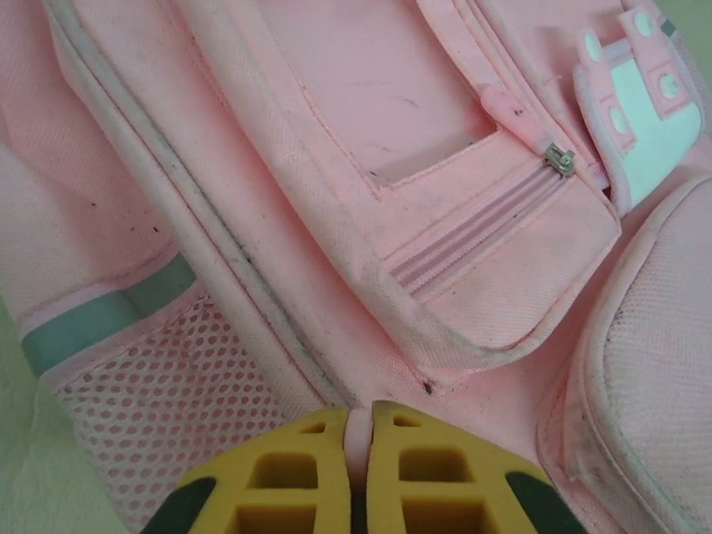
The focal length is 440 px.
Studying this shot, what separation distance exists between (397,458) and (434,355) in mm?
55

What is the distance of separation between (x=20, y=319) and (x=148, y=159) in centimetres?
5.9

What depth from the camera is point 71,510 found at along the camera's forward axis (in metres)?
0.135

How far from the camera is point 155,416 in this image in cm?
12.2

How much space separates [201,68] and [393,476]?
4.23 inches

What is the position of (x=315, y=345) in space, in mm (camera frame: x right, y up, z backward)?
(-9, -19, -106)

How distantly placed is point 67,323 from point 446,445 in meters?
0.107

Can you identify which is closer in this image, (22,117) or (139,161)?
(139,161)

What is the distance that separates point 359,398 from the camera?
107 millimetres

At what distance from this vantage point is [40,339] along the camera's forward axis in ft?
0.379

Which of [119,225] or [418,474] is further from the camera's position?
[119,225]

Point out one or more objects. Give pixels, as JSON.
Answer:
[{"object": "mesh pocket", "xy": [145, 412]}]

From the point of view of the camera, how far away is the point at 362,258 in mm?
115

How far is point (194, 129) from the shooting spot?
10.7 cm

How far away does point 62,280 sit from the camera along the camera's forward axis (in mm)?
123

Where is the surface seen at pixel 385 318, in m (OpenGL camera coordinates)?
(0.009, -0.014, -0.116)

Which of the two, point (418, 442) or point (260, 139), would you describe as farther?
point (260, 139)

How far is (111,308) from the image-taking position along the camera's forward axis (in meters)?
0.126
